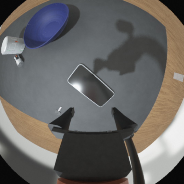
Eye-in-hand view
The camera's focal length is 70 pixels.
Prompt: For the log: distance between the phone at column 90, row 85 and the battery at column 20, row 61?
(A) 16 centimetres (B) 33 centimetres
Response: B

Prompt: Camera distance of the key at column 58, row 111?
(A) 54 centimetres (B) 27 centimetres (C) 108 centimetres
Response: B

Prompt: camera to the battery at column 20, row 61 distance pls
(A) 41 centimetres (B) 16 centimetres (C) 26 centimetres (D) 66 centimetres
Response: B

Prompt: Say the depth of pixel column 82, row 128.
(A) 60 centimetres (B) 16 centimetres (C) 116 centimetres (D) 31 centimetres
Response: D

